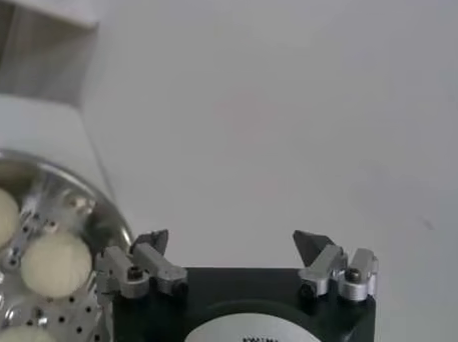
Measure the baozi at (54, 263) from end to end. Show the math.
True size ≈ 7.3 cm
Edges: (36, 240), (75, 289)
Size in pixels = √((75 - 36)² + (289 - 240)²) = 63 px
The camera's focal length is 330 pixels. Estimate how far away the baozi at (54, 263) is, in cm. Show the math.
Depth = focal length × true size / size in pixels = 330 × 7.3 / 63 = 38.2 cm
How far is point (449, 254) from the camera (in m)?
0.283
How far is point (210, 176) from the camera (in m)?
0.497
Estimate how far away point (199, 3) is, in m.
0.526
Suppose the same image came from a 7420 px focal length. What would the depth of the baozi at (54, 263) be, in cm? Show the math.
Depth = focal length × true size / size in pixels = 7420 × 7.3 / 63 = 859.8 cm
